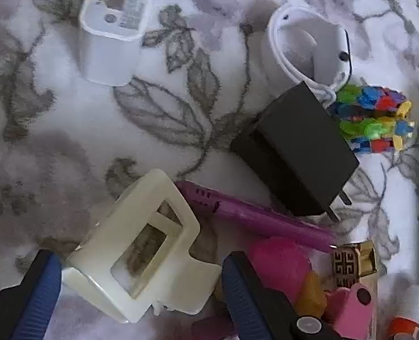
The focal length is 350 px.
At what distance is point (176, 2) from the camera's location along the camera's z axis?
0.179m

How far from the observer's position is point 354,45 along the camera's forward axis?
21.5 centimetres

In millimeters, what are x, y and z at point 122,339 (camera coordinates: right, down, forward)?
(-35, 75, 135)

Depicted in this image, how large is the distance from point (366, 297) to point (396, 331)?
2.79 inches

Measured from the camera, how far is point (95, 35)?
0.120m

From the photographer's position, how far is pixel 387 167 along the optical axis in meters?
0.201

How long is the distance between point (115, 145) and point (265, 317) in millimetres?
103

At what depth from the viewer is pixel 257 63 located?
0.608ft

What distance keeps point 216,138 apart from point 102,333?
10.5 centimetres

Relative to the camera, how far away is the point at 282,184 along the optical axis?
0.523ft

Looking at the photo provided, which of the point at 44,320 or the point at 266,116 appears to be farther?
the point at 266,116

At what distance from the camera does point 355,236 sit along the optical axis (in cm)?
18.3

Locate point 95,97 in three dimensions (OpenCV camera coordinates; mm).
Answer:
(-53, -35, 154)

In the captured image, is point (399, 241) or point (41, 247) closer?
point (41, 247)

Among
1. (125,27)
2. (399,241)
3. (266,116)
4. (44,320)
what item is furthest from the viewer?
(399,241)

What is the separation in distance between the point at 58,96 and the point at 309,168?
12.0 centimetres

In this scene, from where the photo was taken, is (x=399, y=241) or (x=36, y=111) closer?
(x=36, y=111)

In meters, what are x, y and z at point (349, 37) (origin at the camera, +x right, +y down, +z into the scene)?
(0.102, -0.090, 0.215)

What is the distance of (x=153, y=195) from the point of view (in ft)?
0.409

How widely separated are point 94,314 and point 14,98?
10.6 centimetres

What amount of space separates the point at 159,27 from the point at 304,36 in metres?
0.090

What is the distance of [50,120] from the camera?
0.145m

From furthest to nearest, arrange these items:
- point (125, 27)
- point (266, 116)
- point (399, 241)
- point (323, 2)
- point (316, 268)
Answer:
point (323, 2)
point (399, 241)
point (316, 268)
point (266, 116)
point (125, 27)
